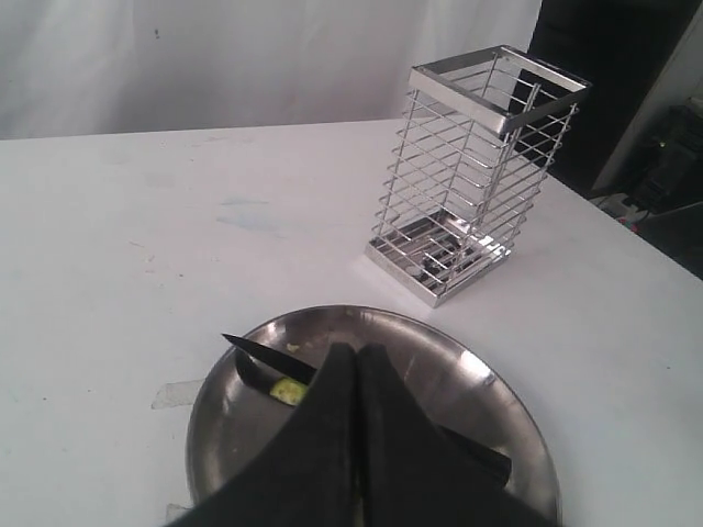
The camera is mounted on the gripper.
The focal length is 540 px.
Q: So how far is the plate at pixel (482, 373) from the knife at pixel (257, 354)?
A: About 18.5 centimetres apart.
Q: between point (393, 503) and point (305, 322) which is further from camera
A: Farther: point (305, 322)
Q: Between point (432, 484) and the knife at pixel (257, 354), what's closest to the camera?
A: It's point (432, 484).
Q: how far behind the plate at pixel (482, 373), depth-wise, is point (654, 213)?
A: Point (654, 213) sits 201.4 centimetres further back.
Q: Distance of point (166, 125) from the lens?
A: Close to 74.8 centimetres.
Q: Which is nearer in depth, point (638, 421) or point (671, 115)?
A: Point (638, 421), it seems.
